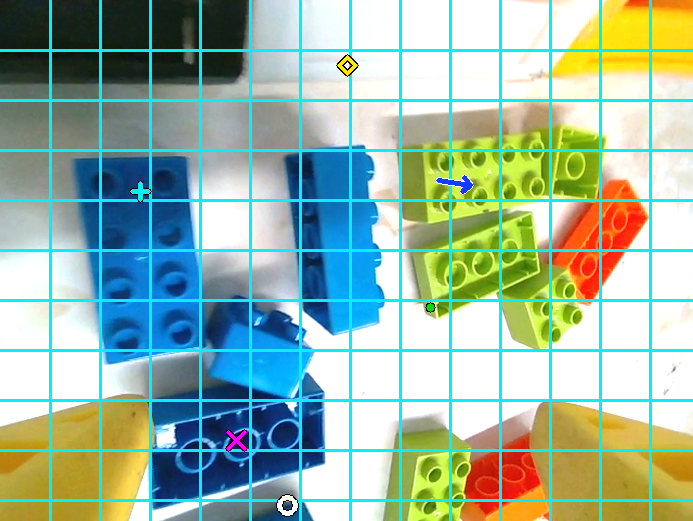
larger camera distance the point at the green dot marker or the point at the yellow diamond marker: The point at the green dot marker.
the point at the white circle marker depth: 19.0 centimetres.
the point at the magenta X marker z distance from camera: 15.7 centimetres.
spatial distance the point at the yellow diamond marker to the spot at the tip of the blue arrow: 7.4 centimetres.
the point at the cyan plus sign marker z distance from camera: 13.0 centimetres.
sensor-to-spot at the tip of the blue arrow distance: 17.7 centimetres.
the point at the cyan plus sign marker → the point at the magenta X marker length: 9.4 centimetres.
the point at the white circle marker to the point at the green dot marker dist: 10.9 centimetres.
